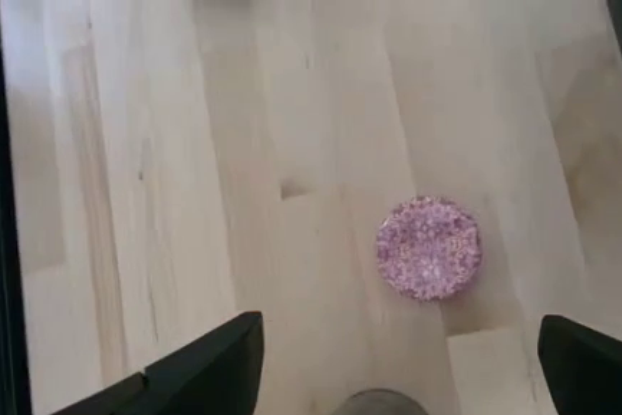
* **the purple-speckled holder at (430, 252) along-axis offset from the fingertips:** 15.6 cm
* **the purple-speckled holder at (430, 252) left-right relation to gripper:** right
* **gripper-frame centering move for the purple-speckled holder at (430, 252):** right 2.8 cm / down 3.7 cm
